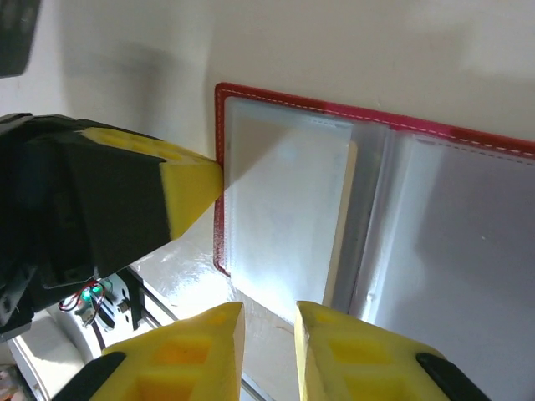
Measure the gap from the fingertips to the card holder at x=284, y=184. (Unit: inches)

Something like 2.4 inches.

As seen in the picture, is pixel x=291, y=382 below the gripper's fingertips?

Yes.

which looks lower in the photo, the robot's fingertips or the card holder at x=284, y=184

In the photo, the robot's fingertips appear lower than the card holder at x=284, y=184.

